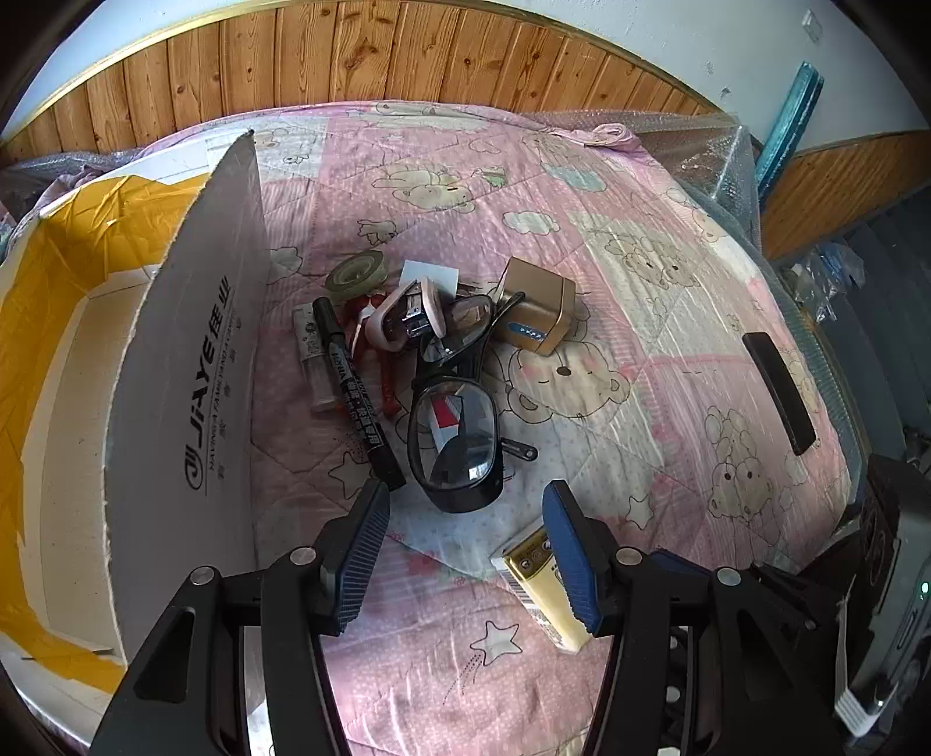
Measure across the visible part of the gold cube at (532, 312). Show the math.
True size ≈ 6.1 cm
Opposite edges: (520, 349), (548, 270)
Size in the image = √((548 − 520)² + (349 − 270)²) = 84 px
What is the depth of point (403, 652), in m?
0.151
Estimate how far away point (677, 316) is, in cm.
33.4
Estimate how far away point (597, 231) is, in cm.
37.4
